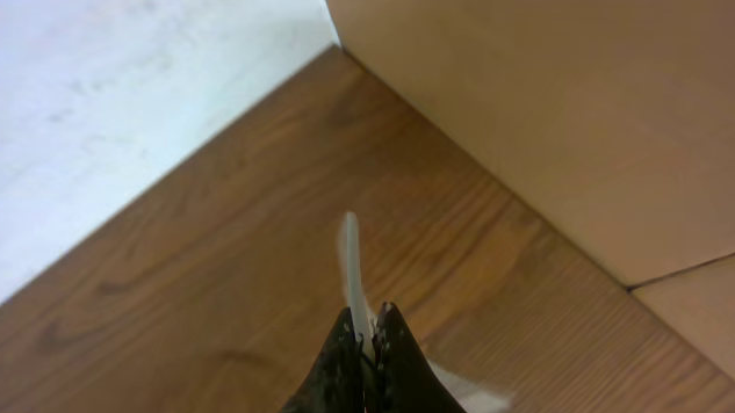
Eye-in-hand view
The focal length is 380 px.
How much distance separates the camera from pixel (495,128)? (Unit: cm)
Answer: Approximately 32.0 centimeters
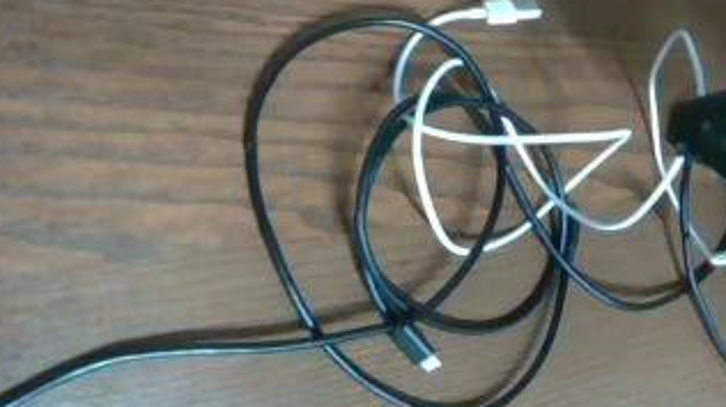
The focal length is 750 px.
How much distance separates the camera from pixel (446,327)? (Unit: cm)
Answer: Approximately 34.4 centimeters
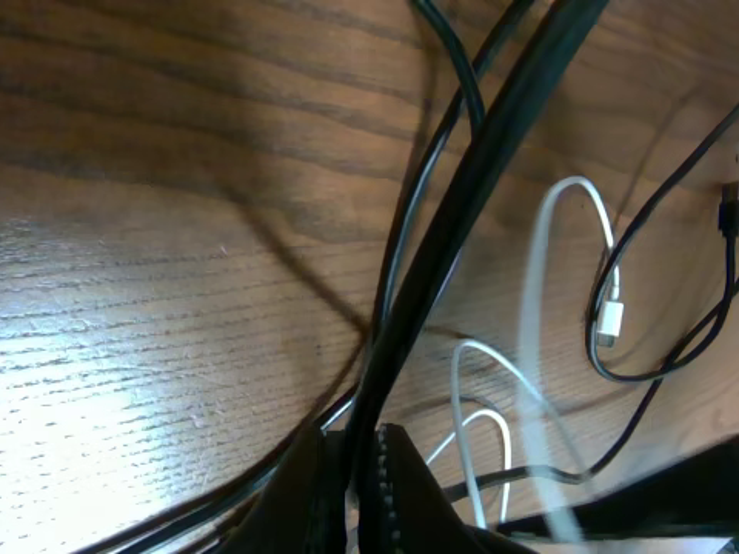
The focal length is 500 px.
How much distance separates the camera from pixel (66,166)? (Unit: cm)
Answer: Approximately 10.9 centimeters
